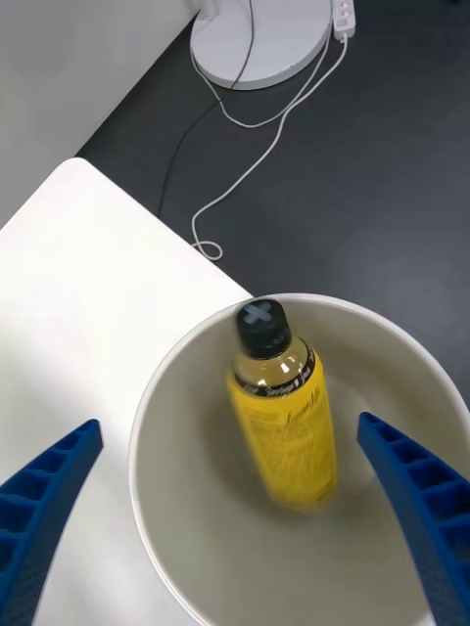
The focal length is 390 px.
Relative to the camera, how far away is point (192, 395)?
0.31 metres

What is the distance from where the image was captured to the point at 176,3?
153.8 cm

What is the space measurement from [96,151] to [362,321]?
1.64 metres

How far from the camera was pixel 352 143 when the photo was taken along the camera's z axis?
1304 mm

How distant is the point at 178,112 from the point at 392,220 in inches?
37.29

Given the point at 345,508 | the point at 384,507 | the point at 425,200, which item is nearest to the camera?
the point at 384,507

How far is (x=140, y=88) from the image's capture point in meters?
1.62

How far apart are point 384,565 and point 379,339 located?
0.15 meters

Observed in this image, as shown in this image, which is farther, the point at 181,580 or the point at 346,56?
the point at 346,56

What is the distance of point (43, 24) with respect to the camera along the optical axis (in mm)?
1230

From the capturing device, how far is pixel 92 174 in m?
0.62

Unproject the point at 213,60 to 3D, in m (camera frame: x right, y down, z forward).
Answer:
(-0.068, -1.022, 1.515)

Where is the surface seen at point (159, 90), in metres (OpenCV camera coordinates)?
(-0.301, -0.948, 1.596)

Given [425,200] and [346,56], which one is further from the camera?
[346,56]

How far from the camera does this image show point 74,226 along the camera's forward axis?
23.66 inches

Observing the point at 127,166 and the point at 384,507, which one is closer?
the point at 384,507

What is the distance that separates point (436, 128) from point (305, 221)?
0.53 metres

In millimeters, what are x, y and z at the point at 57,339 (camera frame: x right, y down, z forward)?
(-253, 34, 559)

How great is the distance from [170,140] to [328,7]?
0.76m

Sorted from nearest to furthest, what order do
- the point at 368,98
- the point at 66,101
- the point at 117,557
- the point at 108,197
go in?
the point at 117,557 → the point at 108,197 → the point at 368,98 → the point at 66,101

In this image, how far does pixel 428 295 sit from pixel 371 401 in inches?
33.24

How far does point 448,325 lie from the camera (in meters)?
1.07

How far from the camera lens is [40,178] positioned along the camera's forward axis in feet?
5.10
